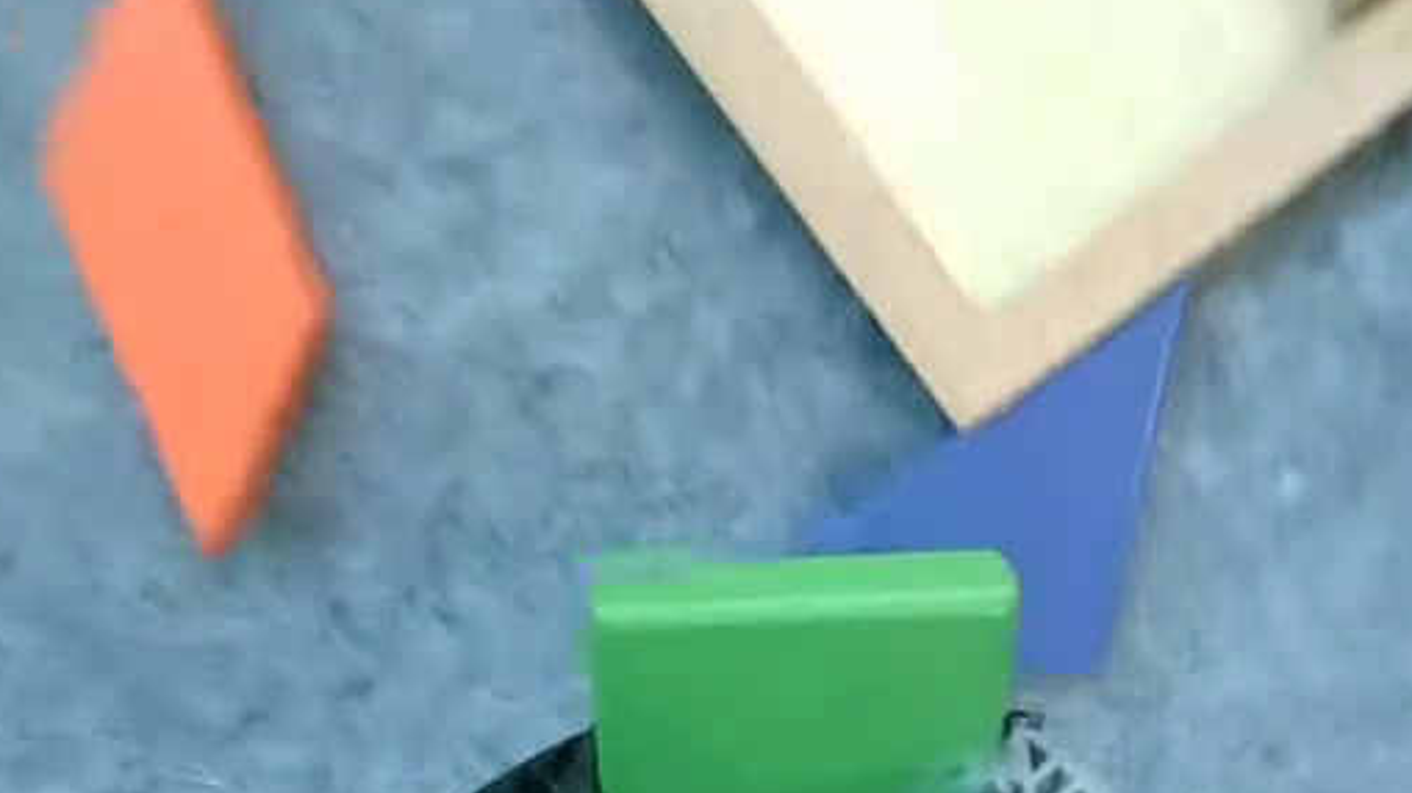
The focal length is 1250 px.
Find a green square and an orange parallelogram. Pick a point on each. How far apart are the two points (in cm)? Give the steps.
Green square: at (803, 730), depth ≈ 11.7 cm
Orange parallelogram: at (181, 253), depth ≈ 15.4 cm
Gap in the image plane ≈ 9.1 cm
Depth gap = 15.4 - 11.7 = 3.7 cm
Total distance = √(gap in the image plane² + depth gap²) = √(9.1² + 3.7²) = 9.8 cm
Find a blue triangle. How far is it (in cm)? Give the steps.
Position in the image: (1025, 489)
Edge pixels: (996, 417), (1119, 604)
Size in pixels = √((1119 - 996)² + (604 - 417)²) = 224 px
Real size ≈ 2.8 cm
Depth = focal length × real size / size in pixels = 1250 × 2.8 / 224 = 15.6 cm
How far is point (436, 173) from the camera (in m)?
0.16
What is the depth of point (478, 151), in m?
0.16
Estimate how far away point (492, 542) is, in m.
0.17
